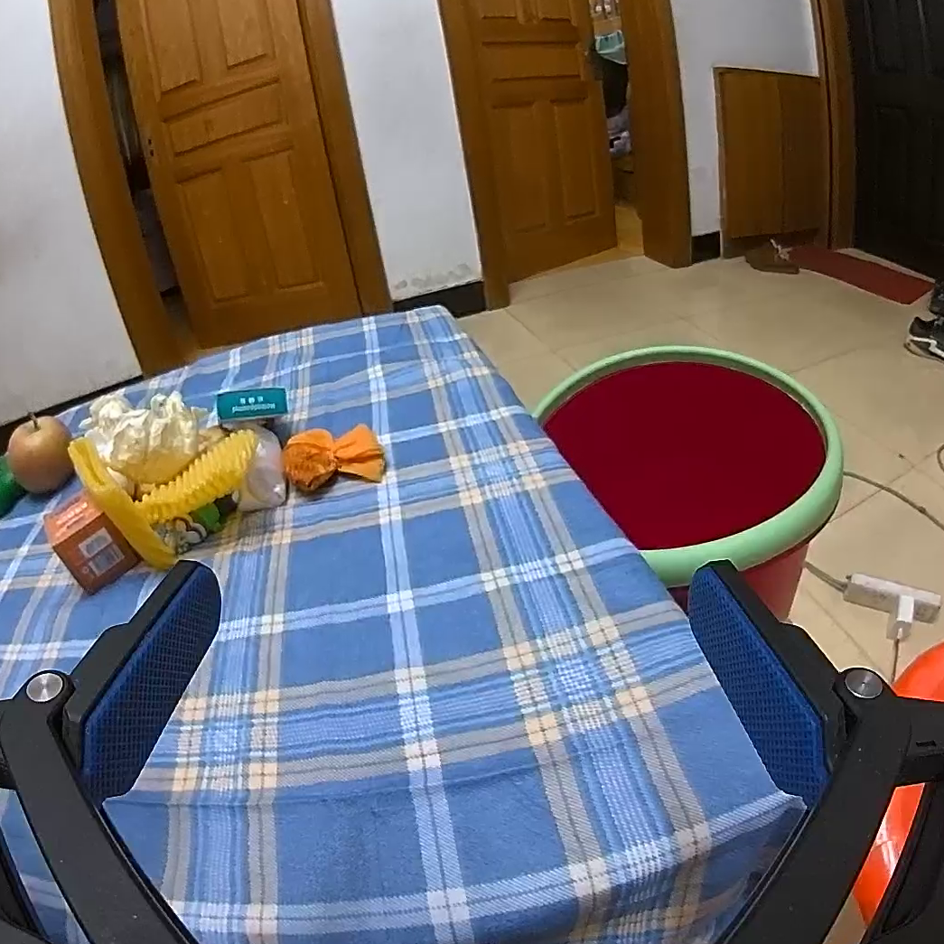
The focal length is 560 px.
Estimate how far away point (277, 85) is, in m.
1.76
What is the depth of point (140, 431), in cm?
30.5
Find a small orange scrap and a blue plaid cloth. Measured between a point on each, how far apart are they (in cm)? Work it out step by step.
Small orange scrap: pixel (313, 456), depth: about 34.9 cm
Blue plaid cloth: pixel (453, 725), depth: about 19.5 cm
Offset in the image plane: about 13.0 cm
Depth offset = 34.9 - 19.5 = 15.4 cm
Straight-line distance = sqrt(offset in the image plane^2 + depth offset^2) = sqrt(13.0^2 + 15.4^2) = 20.2 cm
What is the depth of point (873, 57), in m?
1.70
